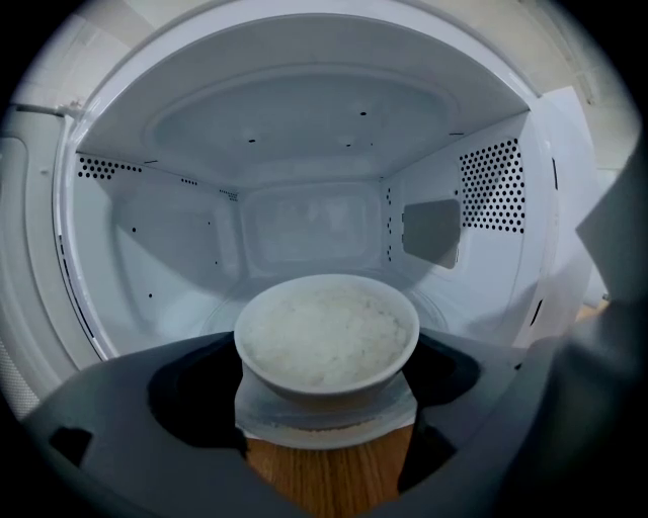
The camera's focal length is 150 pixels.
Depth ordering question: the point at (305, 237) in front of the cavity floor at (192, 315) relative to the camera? No
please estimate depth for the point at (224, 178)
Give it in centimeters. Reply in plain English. From the viewpoint of this photo, the point at (224, 178) is 18.4 centimeters away.
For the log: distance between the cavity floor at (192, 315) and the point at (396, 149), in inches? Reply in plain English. The actual distance between the cavity floor at (192, 315) and the point at (396, 149) is close to 11.9 inches.
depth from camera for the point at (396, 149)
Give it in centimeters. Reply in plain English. The point at (396, 149) sits 14.9 centimeters from the camera.
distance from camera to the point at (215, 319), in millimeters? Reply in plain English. The point at (215, 319) lies at roughly 154 millimeters from the camera.
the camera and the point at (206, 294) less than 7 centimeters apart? No
